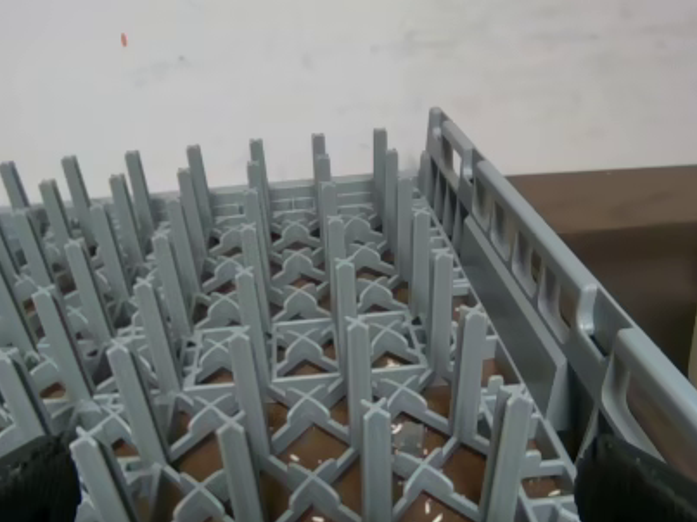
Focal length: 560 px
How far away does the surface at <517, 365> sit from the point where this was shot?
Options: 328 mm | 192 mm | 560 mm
328 mm
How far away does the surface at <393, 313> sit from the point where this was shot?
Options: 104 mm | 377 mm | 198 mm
377 mm
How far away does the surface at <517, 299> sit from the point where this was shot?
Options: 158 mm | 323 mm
323 mm
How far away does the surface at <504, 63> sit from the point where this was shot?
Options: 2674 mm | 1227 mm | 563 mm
563 mm
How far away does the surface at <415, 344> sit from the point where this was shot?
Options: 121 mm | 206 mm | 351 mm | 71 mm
351 mm
